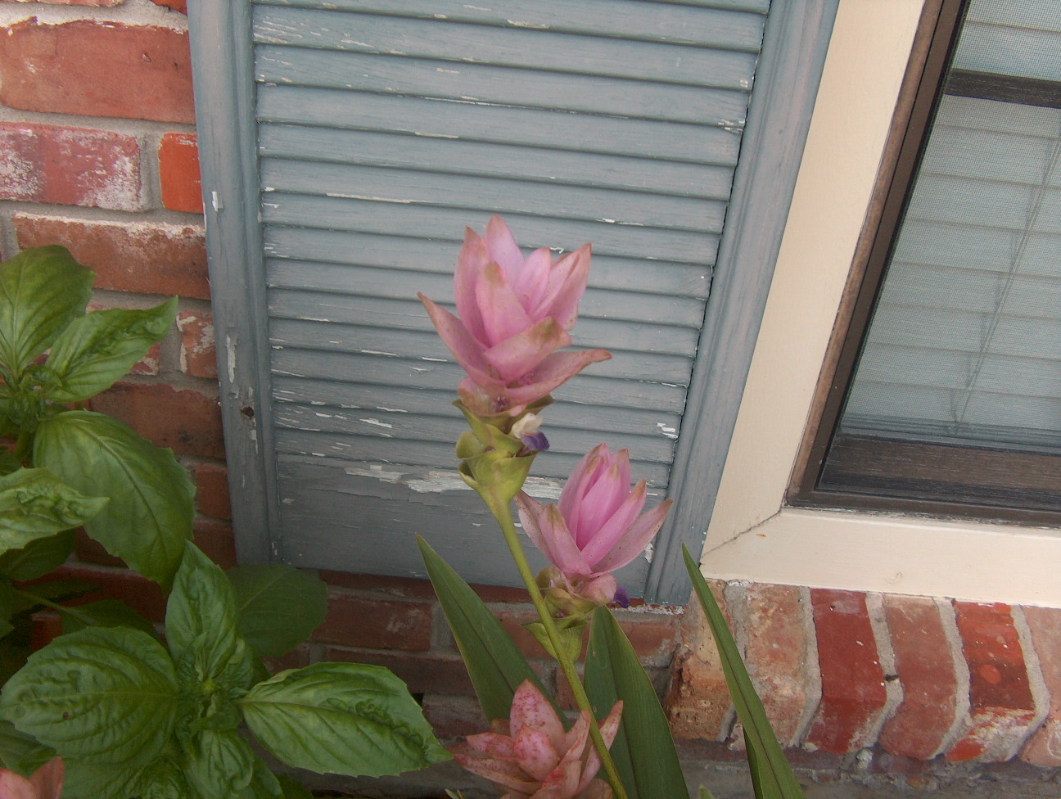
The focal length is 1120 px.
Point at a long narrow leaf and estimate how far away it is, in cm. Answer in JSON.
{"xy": [746, 703], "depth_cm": 61.3}
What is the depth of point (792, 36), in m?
0.735
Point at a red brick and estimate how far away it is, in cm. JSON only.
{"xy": [126, 251], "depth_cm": 87.4}
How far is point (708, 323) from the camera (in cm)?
82.9
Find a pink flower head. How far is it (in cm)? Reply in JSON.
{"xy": [512, 321], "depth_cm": 46.8}
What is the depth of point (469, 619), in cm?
69.4
